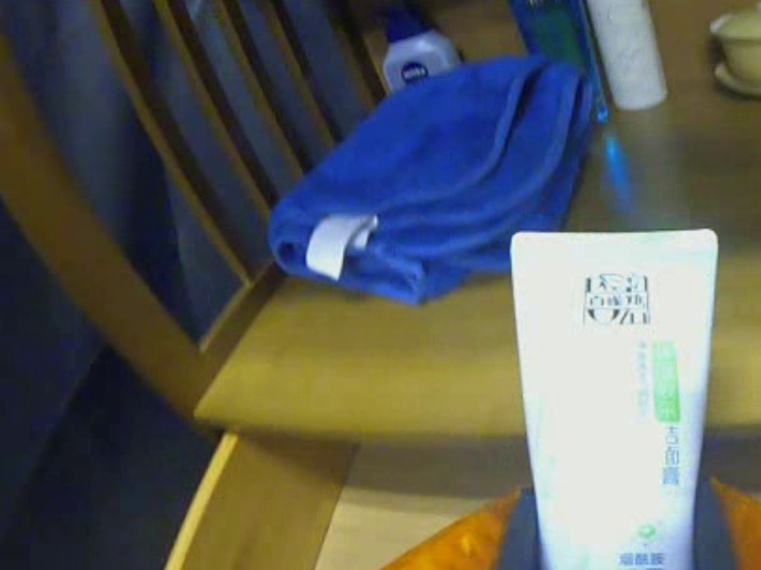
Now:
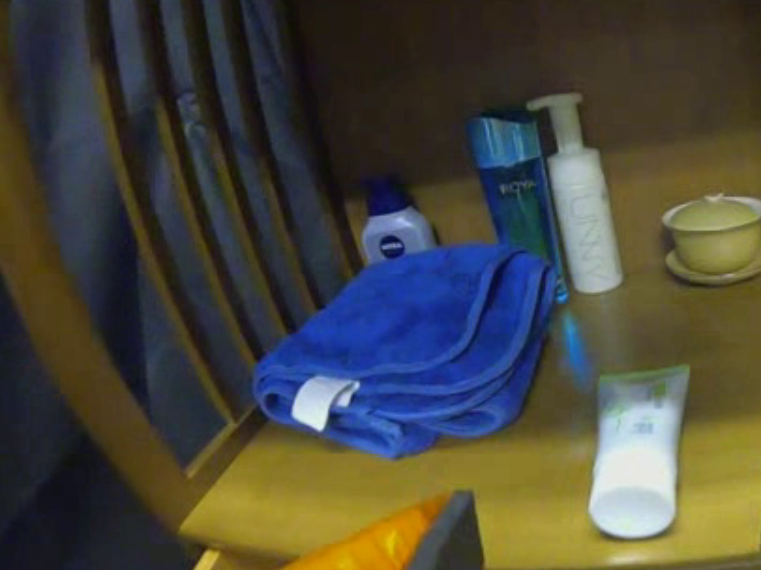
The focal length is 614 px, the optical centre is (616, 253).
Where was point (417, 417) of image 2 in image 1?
[440, 251]
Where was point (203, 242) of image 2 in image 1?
[205, 93]
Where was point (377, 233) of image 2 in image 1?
[398, 61]
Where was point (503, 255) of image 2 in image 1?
[532, 68]
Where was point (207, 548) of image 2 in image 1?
[224, 432]
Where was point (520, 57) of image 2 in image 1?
out of view
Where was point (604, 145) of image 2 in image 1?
out of view
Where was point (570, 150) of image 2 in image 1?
out of view
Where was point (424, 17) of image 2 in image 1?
out of view
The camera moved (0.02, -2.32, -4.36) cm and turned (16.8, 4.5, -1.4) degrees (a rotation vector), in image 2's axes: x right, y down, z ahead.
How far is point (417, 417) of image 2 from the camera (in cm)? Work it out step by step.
Match in image 1: (440, 251)
Lens distortion: too large to triangulate
Depth ~ 34.1 cm
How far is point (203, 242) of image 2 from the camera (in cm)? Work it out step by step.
Match in image 1: (205, 93)
Lens distortion: too large to triangulate
Depth ~ 38.5 cm
